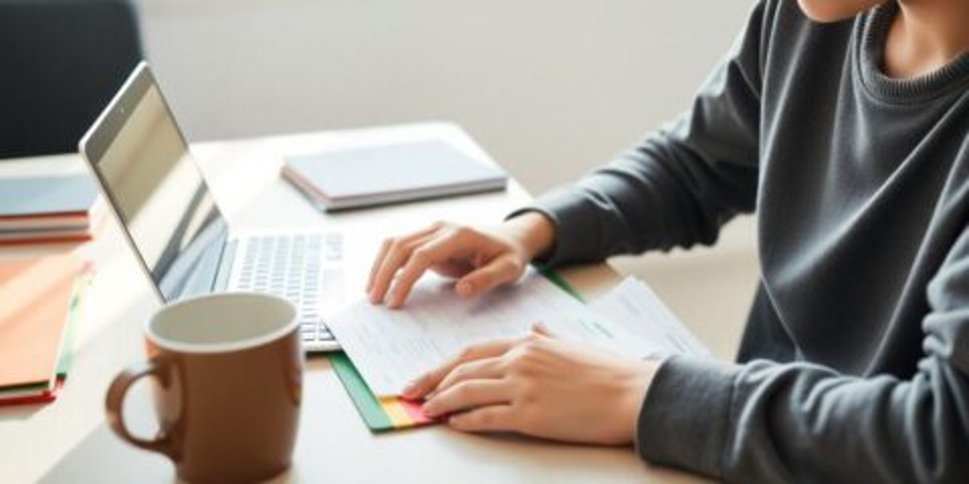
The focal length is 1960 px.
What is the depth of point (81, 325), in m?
1.568
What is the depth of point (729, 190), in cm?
179.3
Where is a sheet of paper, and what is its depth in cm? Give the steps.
Position in the image: (459, 325)
Edges: (338, 337), (653, 345)
Span in pixels = √((653 − 338)² + (345 − 337)²) = 315 px
Actual span ≈ 24.7 cm
Depth = focal length × actual span ÷ span in pixels = 1960 × 24.7 ÷ 315 = 153.7 cm
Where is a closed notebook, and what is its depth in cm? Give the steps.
Position in the image: (390, 174)
Edges: (287, 178), (503, 172)
Span in pixels = √((503 − 287)² + (178 − 172)²) = 216 px
Actual span ≈ 20.6 cm
Depth = focal length × actual span ÷ span in pixels = 1960 × 20.6 ÷ 216 = 186.9 cm
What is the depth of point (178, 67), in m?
2.485
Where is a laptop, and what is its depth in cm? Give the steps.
Position in the image: (196, 218)
Edges: (93, 126), (338, 345)
Span in pixels = √((338 − 93)² + (345 − 126)²) = 329 px
Actual span ≈ 27.3 cm
Depth = focal length × actual span ÷ span in pixels = 1960 × 27.3 ÷ 329 = 162.6 cm
